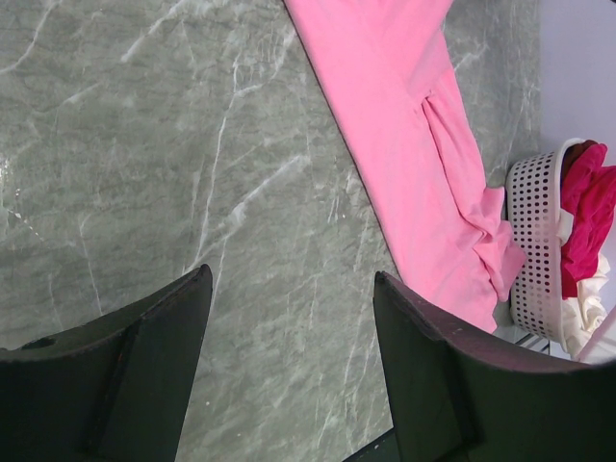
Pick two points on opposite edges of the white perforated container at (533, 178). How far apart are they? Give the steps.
Actual span ≈ 29.4 cm
Edges: (528, 331), (545, 154)
Apparent span = sqrt((545 - 528)^2 + (331 - 154)^2) = 178 px
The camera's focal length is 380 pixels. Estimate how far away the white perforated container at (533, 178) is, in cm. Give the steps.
Distance from the camera = focal length * actual span / apparent span = 380 * 29.4 / 178 = 62.8 cm
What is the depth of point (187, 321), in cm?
12.1
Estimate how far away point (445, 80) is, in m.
0.484
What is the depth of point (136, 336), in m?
0.086
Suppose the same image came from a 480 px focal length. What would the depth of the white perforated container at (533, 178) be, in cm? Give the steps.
Distance from the camera = focal length * actual span / apparent span = 480 * 29.4 / 178 = 79.3 cm
